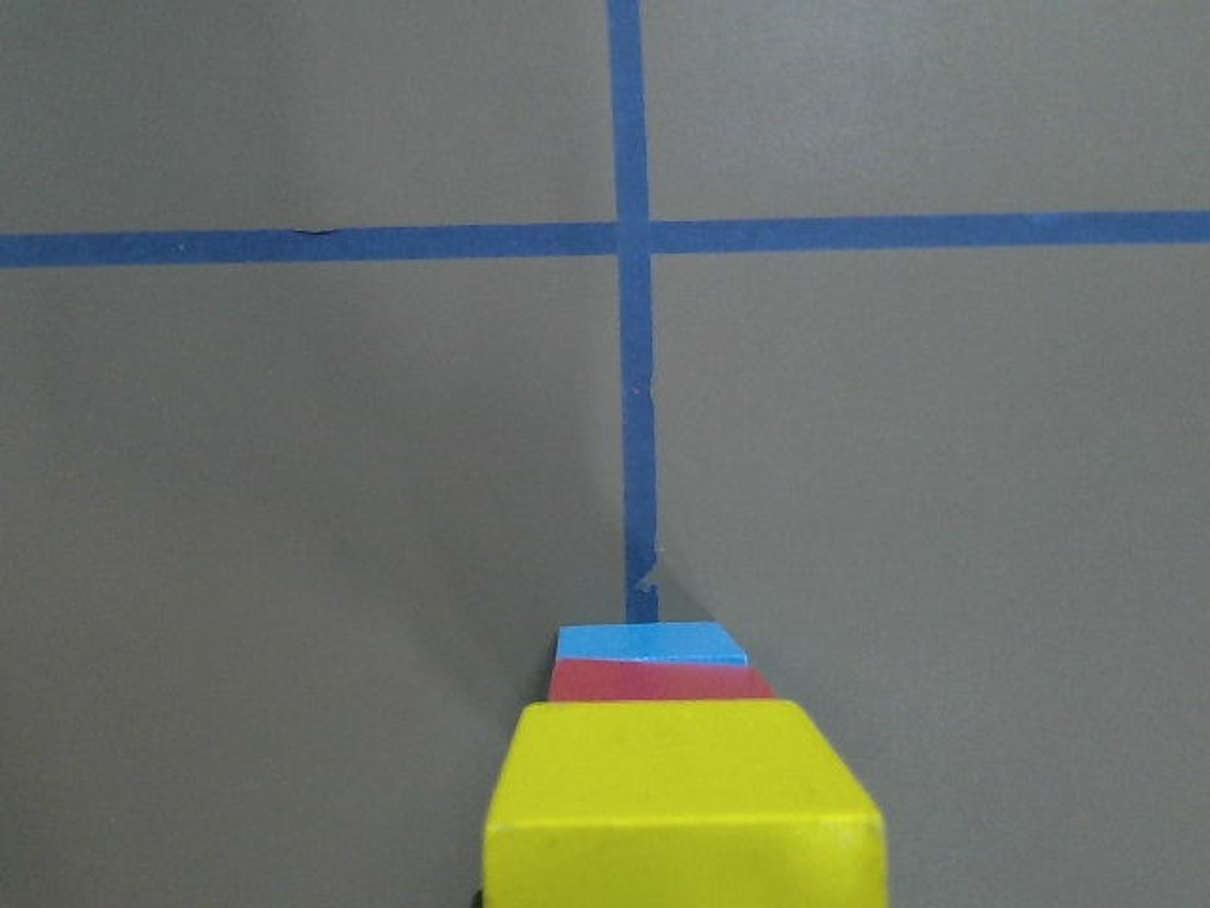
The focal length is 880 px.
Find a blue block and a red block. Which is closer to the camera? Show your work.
Blue block: pixel (666, 642), depth ≈ 24.0 cm
Red block: pixel (581, 680), depth ≈ 20.6 cm
Depths: 20.6 < 24.0
Closer to the camera: red block
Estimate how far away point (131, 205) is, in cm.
26.6
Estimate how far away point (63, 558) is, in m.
0.265
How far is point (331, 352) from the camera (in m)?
0.266
